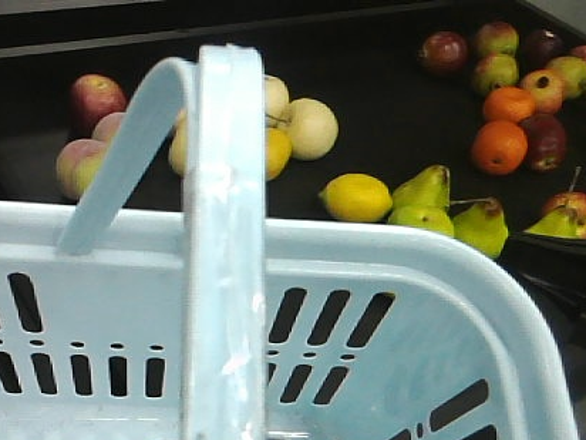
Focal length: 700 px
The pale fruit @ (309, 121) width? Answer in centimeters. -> 6.9 cm
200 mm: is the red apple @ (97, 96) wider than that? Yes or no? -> no
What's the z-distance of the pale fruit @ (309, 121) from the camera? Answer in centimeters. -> 94.4 cm
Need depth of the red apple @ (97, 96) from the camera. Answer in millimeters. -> 907 mm
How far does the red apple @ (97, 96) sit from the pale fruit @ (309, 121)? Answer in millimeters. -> 282 mm
